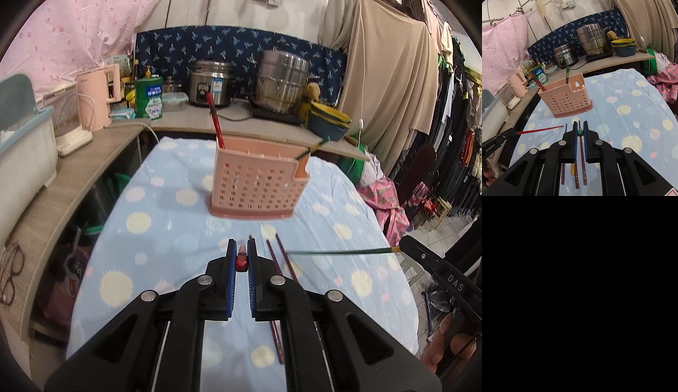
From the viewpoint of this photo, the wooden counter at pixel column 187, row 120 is 71.9 centimetres away.
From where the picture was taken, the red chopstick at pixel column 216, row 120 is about 28.8 centimetres away.
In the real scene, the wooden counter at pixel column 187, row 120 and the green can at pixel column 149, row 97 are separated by 19.9 centimetres, point to point.
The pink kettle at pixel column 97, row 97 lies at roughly 44.0 centimetres from the camera.
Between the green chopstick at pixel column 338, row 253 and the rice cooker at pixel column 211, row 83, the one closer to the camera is the green chopstick.
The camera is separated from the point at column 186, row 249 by 29.9 centimetres.
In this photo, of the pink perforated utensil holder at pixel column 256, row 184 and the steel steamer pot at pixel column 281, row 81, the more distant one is the steel steamer pot.
